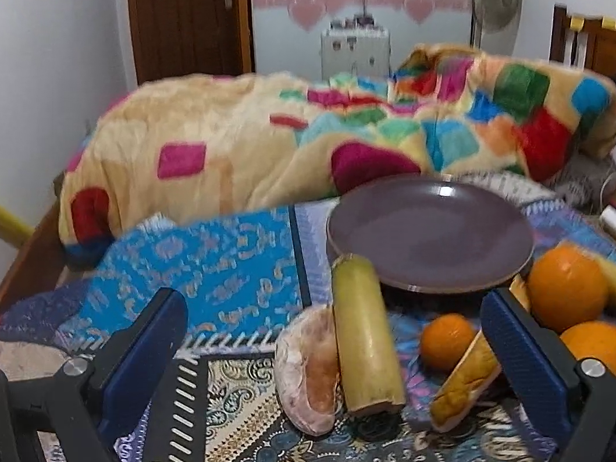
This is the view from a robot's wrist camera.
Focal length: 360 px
To reach the purple plate at column 430, row 231, the patterned cloth at column 241, row 274 would have to move horizontally in the image, toward the right.
With respect to the patterned cloth at column 241, row 274, the pale yellow-green cylinder fruit at column 367, row 341 is positioned to the right in the frame.
Pushing the patterned cloth at column 241, row 274 to the pale yellow-green cylinder fruit at column 367, row 341 moves it, in depth from the camera, closer
The purple plate at column 430, row 231 is the target; the vertical direction the pale yellow-green cylinder fruit at column 367, row 341 needs to travel in the image is up.
